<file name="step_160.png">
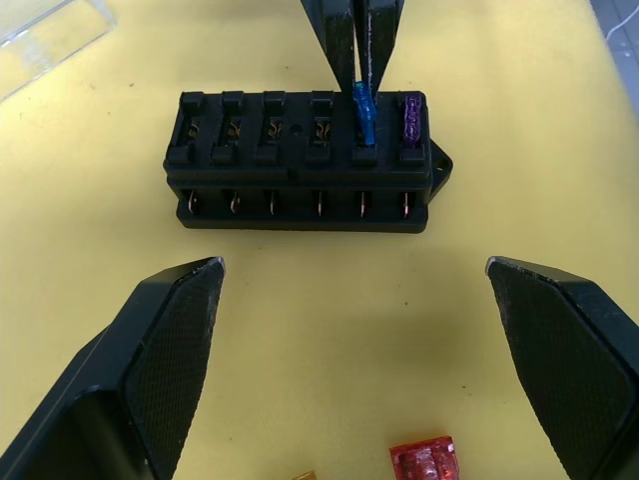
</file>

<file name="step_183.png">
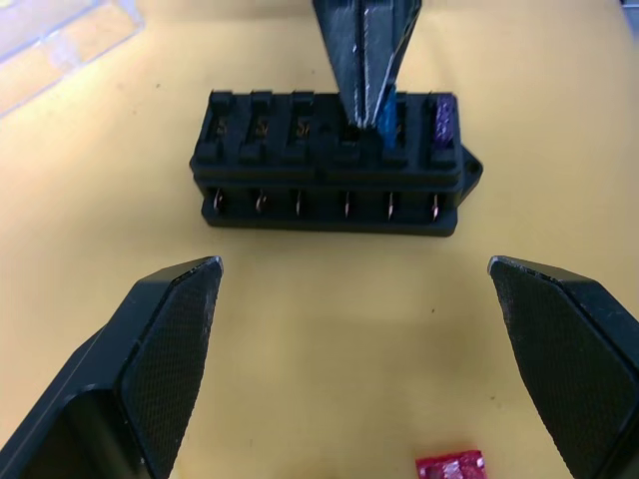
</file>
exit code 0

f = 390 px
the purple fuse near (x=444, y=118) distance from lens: 12.5 centimetres.
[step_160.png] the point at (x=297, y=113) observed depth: 13.4 centimetres.
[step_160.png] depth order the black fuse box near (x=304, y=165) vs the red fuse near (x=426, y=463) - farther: The black fuse box.
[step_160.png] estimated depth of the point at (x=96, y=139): 17.0 centimetres.
